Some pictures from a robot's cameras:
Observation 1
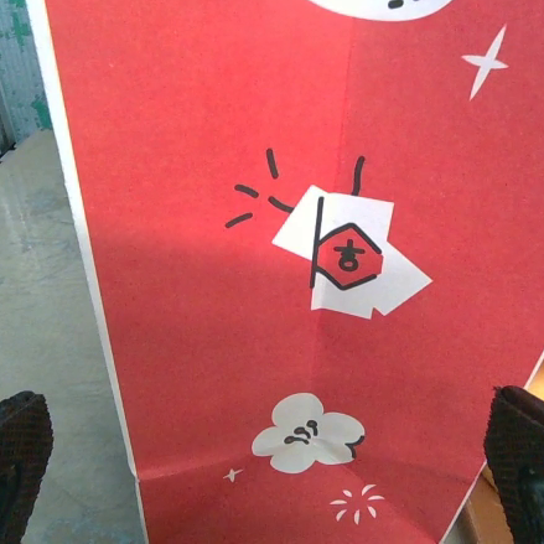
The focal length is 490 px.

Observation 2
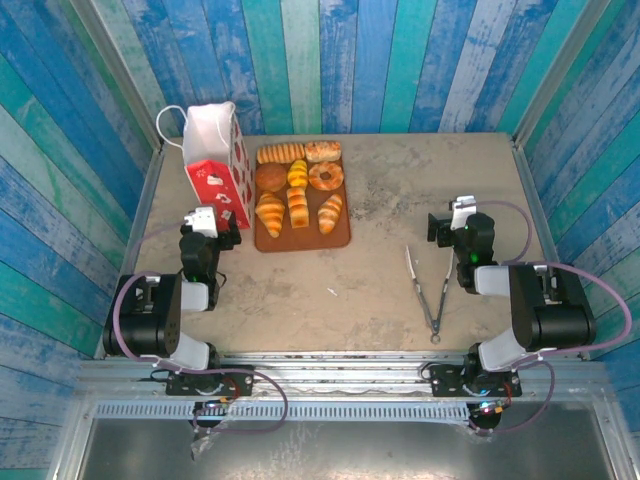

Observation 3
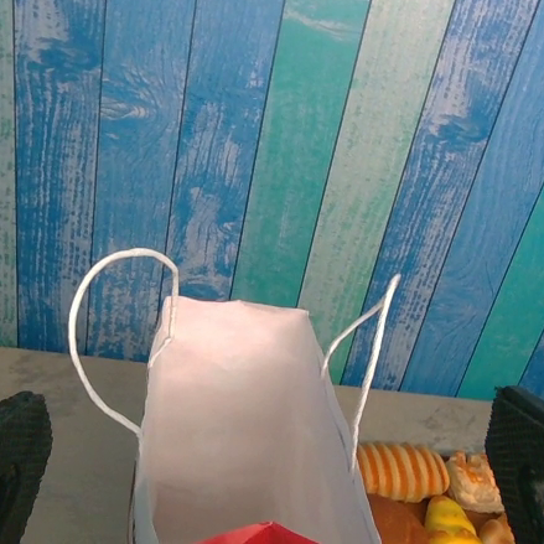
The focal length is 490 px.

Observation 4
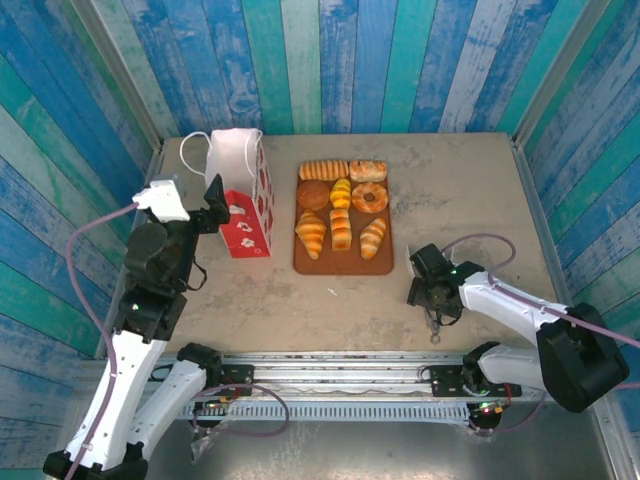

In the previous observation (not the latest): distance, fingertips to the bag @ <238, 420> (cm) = 35.0
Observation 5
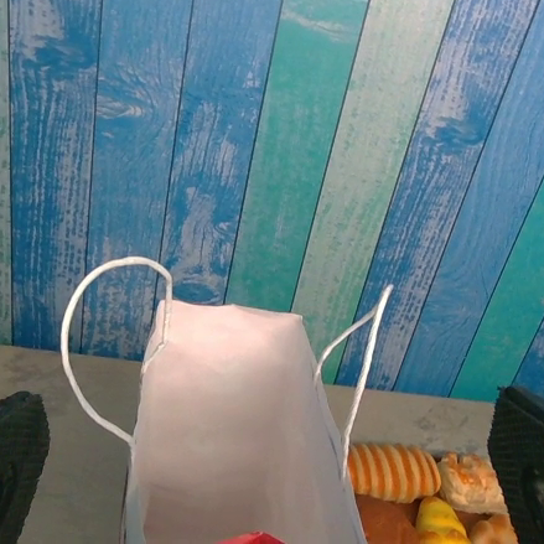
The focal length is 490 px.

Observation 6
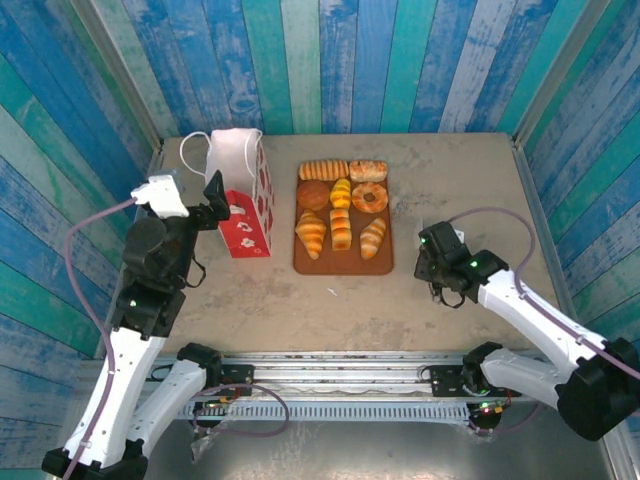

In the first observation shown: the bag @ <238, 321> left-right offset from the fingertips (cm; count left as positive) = 0.7
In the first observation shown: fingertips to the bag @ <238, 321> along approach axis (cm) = 2.9
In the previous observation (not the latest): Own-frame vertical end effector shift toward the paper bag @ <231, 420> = down
